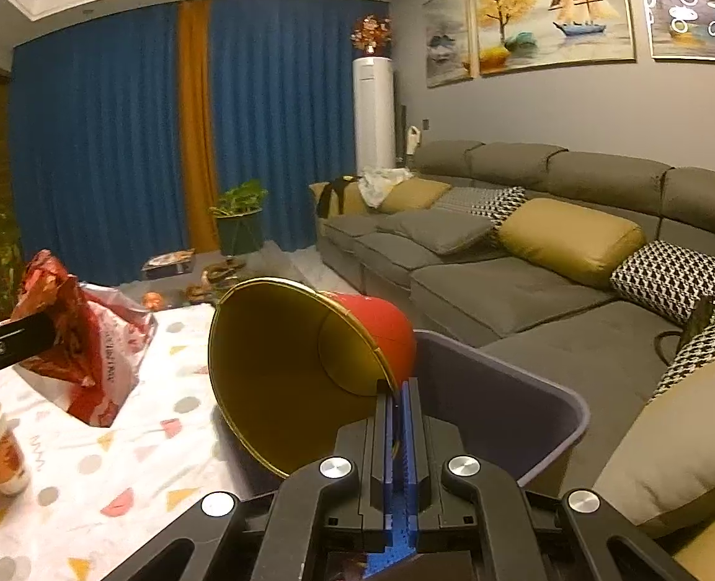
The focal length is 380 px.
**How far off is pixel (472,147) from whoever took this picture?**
2.32m

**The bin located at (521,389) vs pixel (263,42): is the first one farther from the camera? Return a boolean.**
false

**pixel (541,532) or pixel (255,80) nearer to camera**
pixel (541,532)

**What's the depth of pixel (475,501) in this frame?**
0.07m

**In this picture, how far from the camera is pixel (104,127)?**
2.50m

